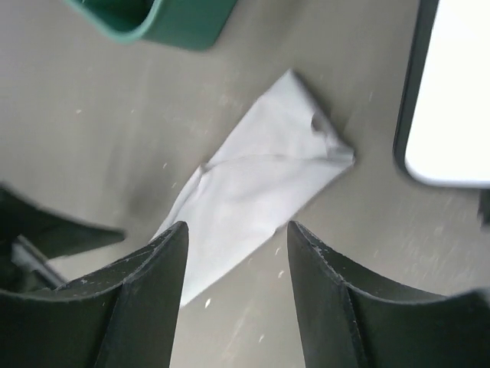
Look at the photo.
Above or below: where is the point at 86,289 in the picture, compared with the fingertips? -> below
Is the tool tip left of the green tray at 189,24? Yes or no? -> no
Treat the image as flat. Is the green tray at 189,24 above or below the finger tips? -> above
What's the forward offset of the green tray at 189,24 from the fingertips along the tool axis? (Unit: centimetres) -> 14.1
